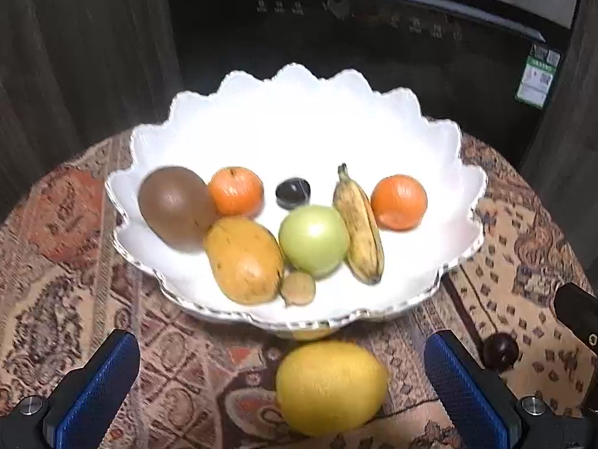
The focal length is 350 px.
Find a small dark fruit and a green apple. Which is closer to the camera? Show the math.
Small dark fruit: pixel (500, 353), depth ≈ 18.7 cm
Green apple: pixel (312, 233), depth ≈ 22.3 cm
Depths: 18.7 < 22.3
Answer: small dark fruit
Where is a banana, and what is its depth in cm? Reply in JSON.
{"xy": [349, 200], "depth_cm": 26.1}
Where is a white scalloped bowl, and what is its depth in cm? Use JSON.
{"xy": [296, 123], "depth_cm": 34.1}
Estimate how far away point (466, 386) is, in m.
0.078
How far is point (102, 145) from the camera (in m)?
0.386
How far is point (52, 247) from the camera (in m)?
0.280
